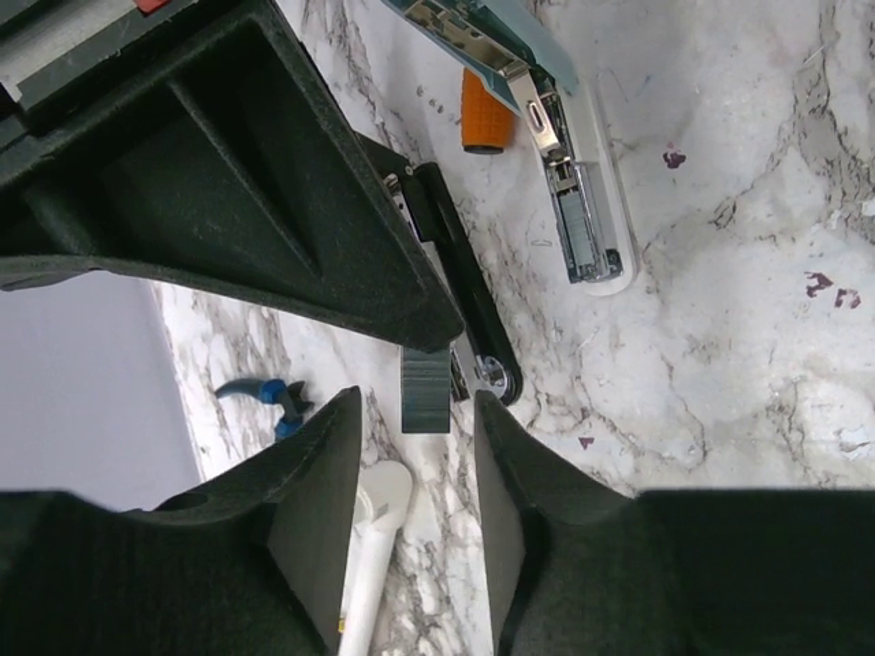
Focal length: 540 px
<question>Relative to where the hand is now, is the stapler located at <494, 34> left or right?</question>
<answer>Right, I think.</answer>
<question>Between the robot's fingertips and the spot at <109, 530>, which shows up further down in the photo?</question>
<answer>The spot at <109, 530> is further down in the photo.</answer>
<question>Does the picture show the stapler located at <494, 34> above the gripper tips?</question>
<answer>Yes.</answer>
